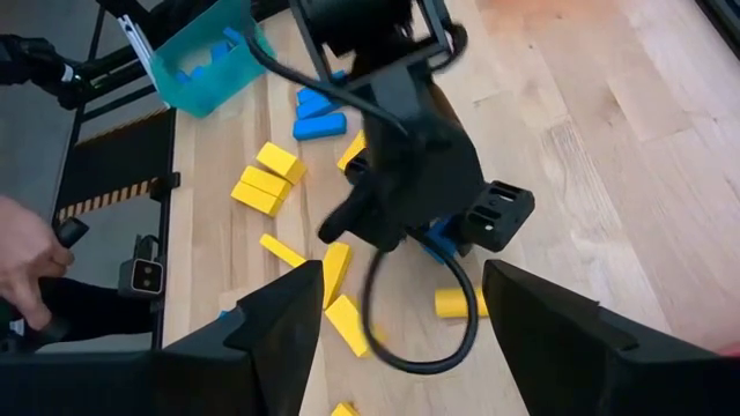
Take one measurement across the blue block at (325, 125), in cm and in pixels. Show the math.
Physical span ≈ 7.6 cm
Edges: (293, 131), (346, 122)
Span in pixels = √((346 - 293)² + (131 - 122)²) = 54 px
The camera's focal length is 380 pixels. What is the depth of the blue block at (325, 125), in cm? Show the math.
Distance from the camera = focal length × physical span / span in pixels = 380 × 7.6 / 54 = 53.5 cm
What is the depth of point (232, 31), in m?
0.61
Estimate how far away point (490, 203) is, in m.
0.28
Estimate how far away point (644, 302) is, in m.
0.33
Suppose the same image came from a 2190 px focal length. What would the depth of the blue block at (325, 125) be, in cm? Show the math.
Distance from the camera = focal length × physical span / span in pixels = 2190 × 7.6 / 54 = 308.2 cm
